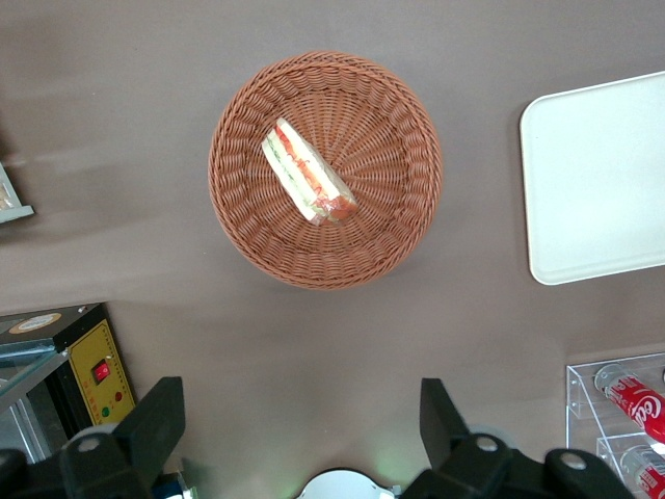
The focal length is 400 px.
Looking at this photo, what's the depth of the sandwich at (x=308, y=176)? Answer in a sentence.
Measured from the camera, the sandwich at (x=308, y=176) is 0.456 metres away.

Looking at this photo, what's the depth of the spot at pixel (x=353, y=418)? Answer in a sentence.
Measured from the camera, the spot at pixel (x=353, y=418) is 0.668 metres away.

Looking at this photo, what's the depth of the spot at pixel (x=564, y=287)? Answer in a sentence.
Measured from the camera, the spot at pixel (x=564, y=287) is 0.602 metres away.

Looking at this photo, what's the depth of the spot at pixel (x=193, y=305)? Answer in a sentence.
Measured from the camera, the spot at pixel (x=193, y=305) is 0.613 metres away.

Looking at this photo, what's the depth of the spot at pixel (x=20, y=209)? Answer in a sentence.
Measured from the camera, the spot at pixel (x=20, y=209) is 0.553 metres away.

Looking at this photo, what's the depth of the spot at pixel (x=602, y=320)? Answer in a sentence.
Measured from the camera, the spot at pixel (x=602, y=320) is 0.617 metres away.

